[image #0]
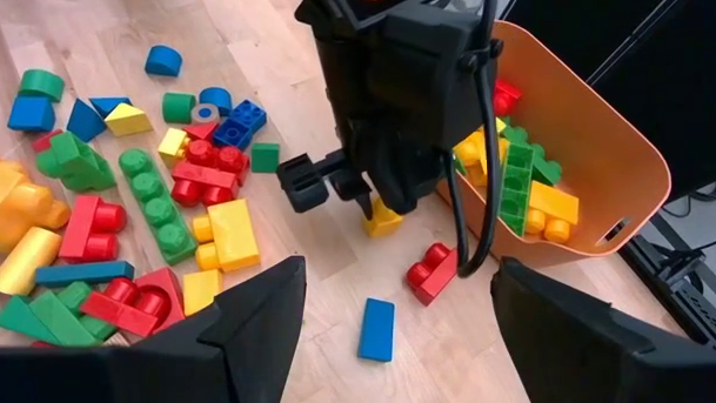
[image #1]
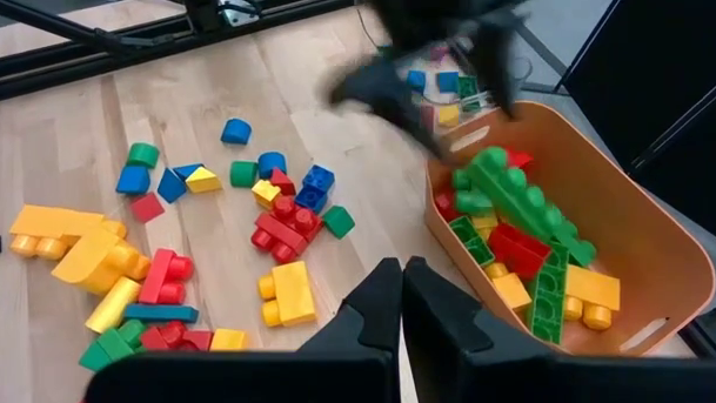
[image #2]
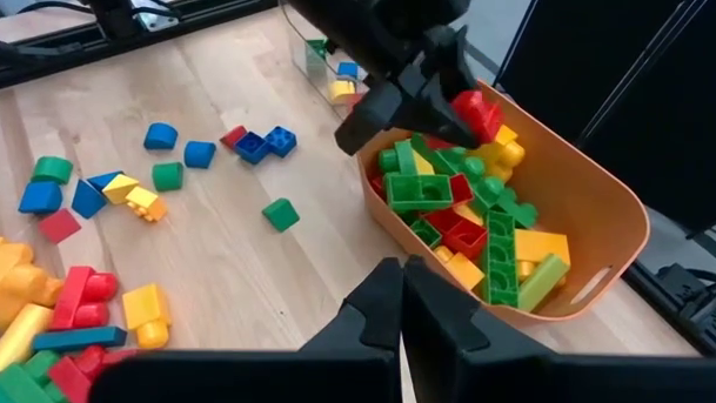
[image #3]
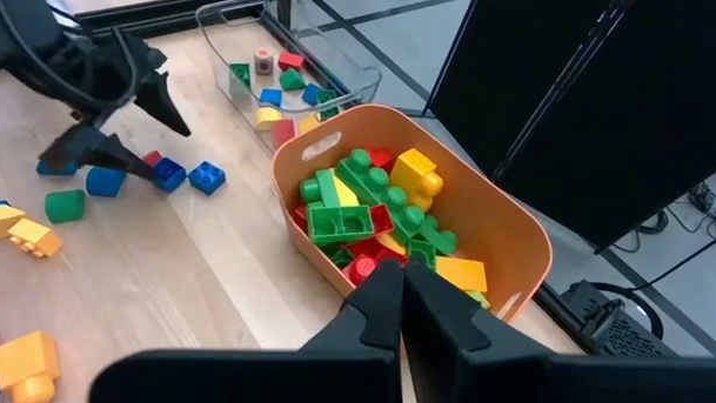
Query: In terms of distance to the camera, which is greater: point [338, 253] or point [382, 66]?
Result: point [382, 66]
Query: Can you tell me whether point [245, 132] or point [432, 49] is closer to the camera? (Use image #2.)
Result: point [432, 49]
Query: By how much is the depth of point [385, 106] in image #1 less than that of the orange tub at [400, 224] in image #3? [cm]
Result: 17.6
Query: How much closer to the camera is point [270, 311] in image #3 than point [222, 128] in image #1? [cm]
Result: 16.2
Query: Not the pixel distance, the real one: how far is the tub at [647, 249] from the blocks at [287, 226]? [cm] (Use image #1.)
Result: 40.6
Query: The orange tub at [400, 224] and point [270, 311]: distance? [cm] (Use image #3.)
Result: 17.3
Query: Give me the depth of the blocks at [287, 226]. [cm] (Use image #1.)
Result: 46.5
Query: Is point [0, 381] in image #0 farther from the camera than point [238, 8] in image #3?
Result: no
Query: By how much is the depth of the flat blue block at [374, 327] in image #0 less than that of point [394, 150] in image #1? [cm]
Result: 18.9
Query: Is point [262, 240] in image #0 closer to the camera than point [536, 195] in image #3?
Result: yes
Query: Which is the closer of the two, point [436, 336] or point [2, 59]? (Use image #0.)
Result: point [436, 336]
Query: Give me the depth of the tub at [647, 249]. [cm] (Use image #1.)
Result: 40.4
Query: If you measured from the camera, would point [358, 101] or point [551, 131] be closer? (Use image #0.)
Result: point [358, 101]
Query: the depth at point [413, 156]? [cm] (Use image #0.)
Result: 28.6
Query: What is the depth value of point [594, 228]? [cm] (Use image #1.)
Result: 45.5
